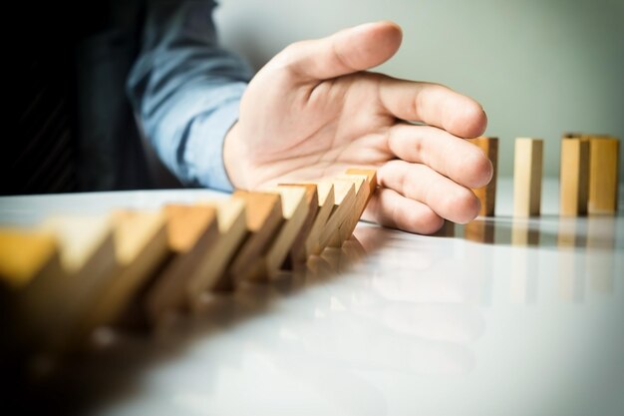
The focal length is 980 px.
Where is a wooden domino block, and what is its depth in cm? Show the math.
Location: (70, 284)
Edges: (38, 347), (97, 216)
Span in the image = sqrt((97 - 38)^2 + (347 - 216)^2) = 144 px
Actual span ≈ 7.0 cm
Distance from the camera = focal length * actual span / span in the image = 980 * 7.0 / 144 = 47.6 cm
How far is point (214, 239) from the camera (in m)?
0.551
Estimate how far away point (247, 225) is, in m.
0.581
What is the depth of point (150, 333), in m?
0.519
